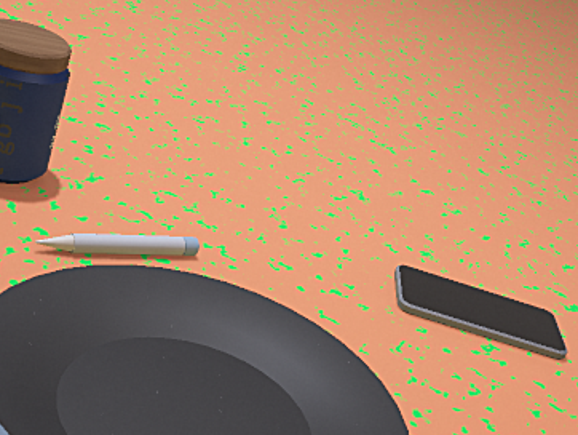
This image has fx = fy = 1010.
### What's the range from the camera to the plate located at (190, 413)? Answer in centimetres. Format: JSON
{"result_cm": 58.0}

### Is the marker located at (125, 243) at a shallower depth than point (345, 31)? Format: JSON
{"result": true}

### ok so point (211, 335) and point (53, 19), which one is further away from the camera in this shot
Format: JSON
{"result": "point (53, 19)"}

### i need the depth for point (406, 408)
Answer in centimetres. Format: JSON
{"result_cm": 66.1}

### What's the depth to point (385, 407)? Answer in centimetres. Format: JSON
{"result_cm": 61.7}

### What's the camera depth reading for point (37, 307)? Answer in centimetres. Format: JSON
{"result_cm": 60.3}

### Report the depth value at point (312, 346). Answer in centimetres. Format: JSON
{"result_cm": 66.0}

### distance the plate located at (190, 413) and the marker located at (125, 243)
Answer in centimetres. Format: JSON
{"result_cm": 17.4}

